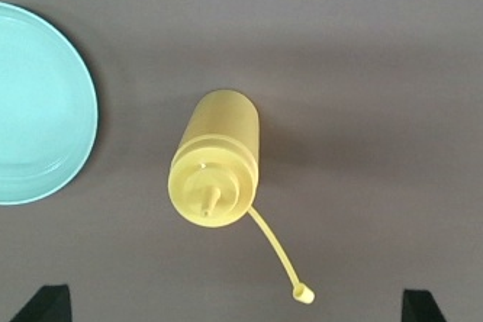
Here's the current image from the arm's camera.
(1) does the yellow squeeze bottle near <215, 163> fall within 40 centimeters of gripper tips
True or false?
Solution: true
